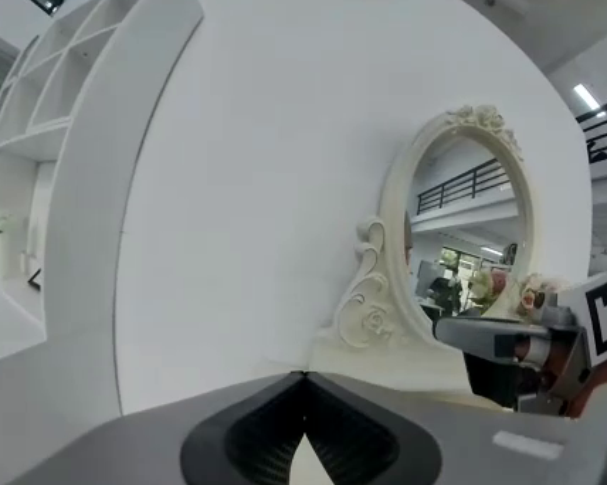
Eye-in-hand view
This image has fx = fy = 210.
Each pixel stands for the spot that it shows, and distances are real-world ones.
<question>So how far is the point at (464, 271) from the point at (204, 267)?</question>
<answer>73.1 cm</answer>
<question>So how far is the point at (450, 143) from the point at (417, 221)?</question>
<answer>25.6 cm</answer>
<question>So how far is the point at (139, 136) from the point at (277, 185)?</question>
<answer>45.7 cm</answer>
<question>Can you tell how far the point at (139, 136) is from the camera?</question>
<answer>52.9 cm</answer>
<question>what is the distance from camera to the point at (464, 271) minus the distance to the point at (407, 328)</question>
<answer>7.3 cm</answer>
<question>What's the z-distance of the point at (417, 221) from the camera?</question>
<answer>52.7 cm</answer>
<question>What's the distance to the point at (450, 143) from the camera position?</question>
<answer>52.4 cm</answer>
